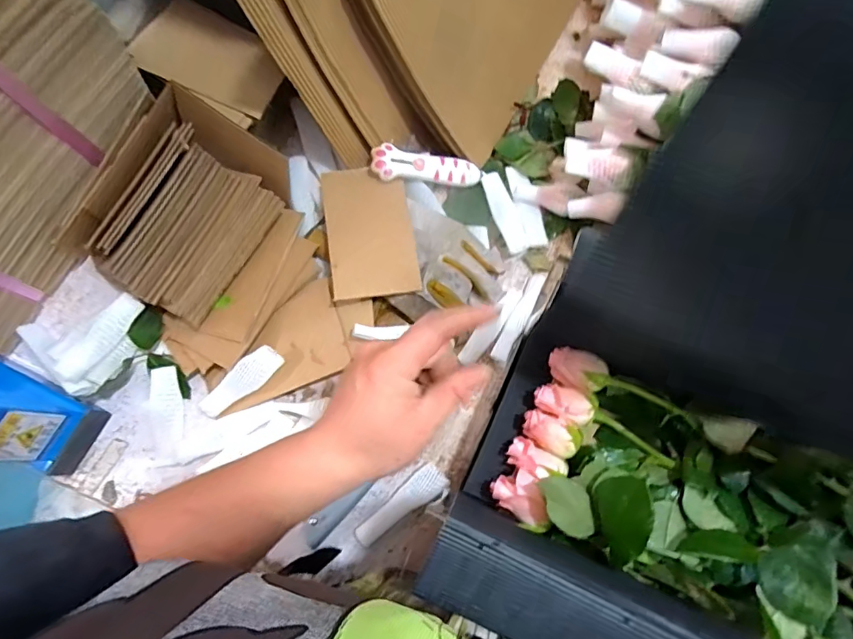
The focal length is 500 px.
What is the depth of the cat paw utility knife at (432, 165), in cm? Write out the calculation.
Opposite edges: (370, 157), (479, 181)
True span across the view ≈ 11.1 cm
Span in the image = √((479 - 370)² + (181 - 157)²) = 112 px
Depth = focal length × true span / span in the image = 500 × 11.1 / 112 = 49.6 cm
